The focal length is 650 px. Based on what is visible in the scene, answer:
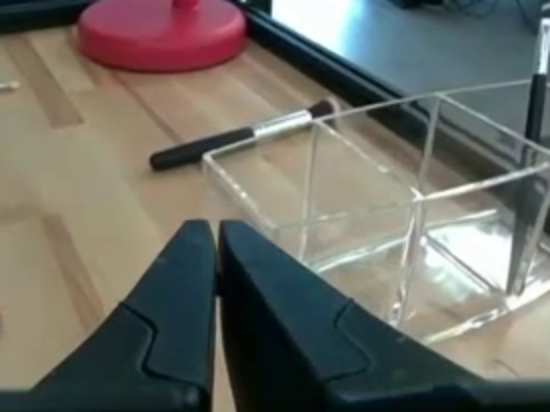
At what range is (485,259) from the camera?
1.119ft

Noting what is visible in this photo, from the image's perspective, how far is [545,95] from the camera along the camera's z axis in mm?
323

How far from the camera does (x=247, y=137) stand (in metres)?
0.413

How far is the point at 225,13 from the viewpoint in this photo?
563 mm

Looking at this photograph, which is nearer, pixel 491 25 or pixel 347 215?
pixel 347 215

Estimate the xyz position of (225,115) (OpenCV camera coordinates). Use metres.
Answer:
(-0.036, -0.064, 0.454)

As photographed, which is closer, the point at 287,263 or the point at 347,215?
the point at 287,263

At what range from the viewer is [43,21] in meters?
0.575

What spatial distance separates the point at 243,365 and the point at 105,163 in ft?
1.044

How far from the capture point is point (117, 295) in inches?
11.68

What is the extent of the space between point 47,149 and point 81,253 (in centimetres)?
10.9

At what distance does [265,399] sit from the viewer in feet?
0.268

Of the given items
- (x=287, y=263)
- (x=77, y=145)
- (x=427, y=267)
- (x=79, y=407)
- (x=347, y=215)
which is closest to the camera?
(x=79, y=407)

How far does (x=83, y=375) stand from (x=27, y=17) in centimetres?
58.2

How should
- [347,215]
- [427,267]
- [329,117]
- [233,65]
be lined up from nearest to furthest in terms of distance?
1. [427,267]
2. [347,215]
3. [329,117]
4. [233,65]

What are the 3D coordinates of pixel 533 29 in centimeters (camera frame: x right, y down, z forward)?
(119.3, -84.0, 322.6)

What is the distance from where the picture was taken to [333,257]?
0.336 metres

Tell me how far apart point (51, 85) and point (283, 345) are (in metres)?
0.452

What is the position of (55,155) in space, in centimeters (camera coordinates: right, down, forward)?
(-13.8, -3.2, 39.3)

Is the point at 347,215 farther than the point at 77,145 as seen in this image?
No

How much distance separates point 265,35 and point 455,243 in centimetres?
28.8

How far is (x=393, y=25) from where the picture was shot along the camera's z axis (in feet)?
10.476

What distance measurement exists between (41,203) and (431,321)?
0.679 ft
